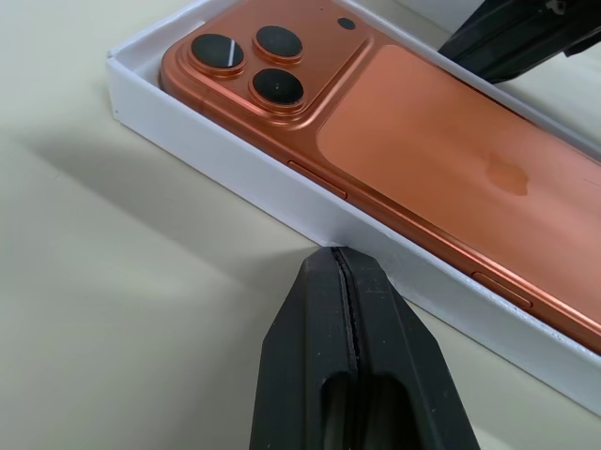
The spot at pixel (106, 141) has a depth from the camera of 9.9 centimeters.
A string stretched from the spot at pixel (531, 59) to the spot at pixel (544, 221) would measure 7.0 centimeters.
From the look of it, the spot at pixel (139, 235) is 9.0 centimeters from the camera.
Between the spot at pixel (531, 59) and the spot at pixel (161, 314), the object deeper in the scene is the spot at pixel (531, 59).
Of the spot at pixel (578, 162) and the spot at pixel (544, 221), the lower depth value goes to the spot at pixel (544, 221).
The distance from the camera to the spot at pixel (210, 358) is 8.1 centimeters.
